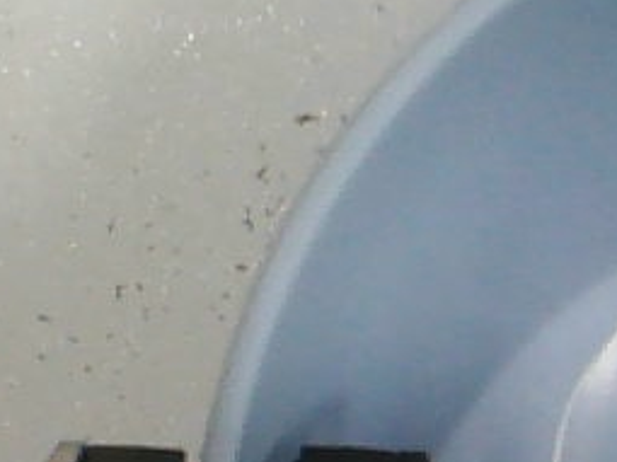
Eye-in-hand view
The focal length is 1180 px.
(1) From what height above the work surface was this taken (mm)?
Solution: Roughly 159 millimeters
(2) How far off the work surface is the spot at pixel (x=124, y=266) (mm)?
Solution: Roughly 0 millimeters
